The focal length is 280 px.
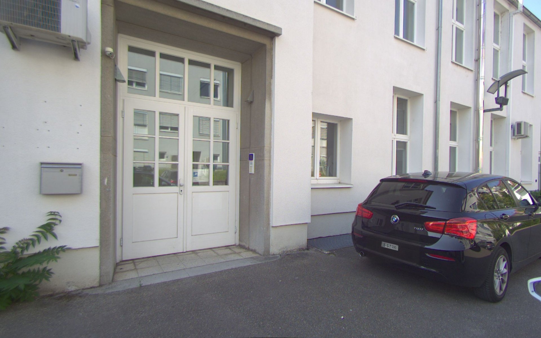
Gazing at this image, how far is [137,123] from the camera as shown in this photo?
776 centimetres

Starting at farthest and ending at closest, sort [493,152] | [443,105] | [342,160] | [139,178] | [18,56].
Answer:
1. [493,152]
2. [443,105]
3. [139,178]
4. [342,160]
5. [18,56]

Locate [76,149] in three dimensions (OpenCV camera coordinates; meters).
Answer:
(-2.19, -0.23, 3.10)

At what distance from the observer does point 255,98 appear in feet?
15.5

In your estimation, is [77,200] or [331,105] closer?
[77,200]

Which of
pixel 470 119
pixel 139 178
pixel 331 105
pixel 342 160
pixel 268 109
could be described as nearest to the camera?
pixel 268 109

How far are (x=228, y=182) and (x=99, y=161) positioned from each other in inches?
85.6

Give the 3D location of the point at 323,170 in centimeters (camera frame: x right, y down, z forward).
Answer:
(128, -1, 706)

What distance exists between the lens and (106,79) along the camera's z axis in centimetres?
330

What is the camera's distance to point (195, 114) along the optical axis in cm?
468

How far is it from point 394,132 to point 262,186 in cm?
619

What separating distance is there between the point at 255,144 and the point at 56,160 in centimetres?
266

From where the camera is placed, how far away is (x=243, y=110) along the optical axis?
5003 millimetres

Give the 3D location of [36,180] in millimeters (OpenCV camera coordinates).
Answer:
(-2421, 90, 2841)

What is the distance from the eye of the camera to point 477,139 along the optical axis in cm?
909

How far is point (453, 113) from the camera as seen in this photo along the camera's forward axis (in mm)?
9532

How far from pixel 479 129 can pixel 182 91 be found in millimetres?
10082

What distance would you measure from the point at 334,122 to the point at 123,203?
15.4 ft

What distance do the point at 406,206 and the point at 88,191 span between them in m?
3.76

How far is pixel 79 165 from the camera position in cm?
309

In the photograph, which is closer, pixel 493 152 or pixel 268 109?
pixel 268 109

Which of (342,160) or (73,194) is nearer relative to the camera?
(73,194)

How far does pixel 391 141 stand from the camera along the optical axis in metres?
7.68
